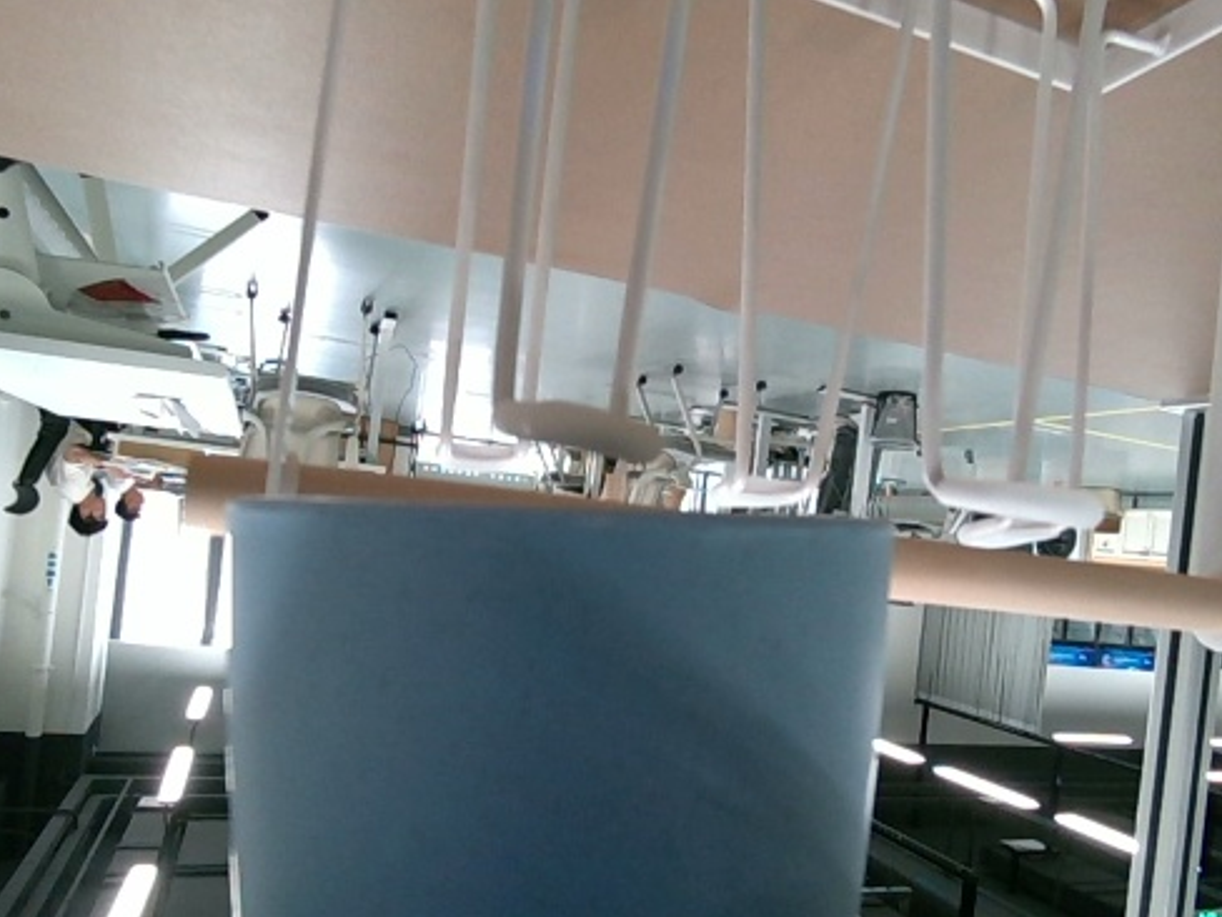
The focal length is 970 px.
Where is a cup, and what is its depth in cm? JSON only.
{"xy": [557, 795], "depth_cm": 8.7}
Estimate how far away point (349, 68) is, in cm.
36.9
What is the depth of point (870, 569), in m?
0.10
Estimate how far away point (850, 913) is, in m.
0.10
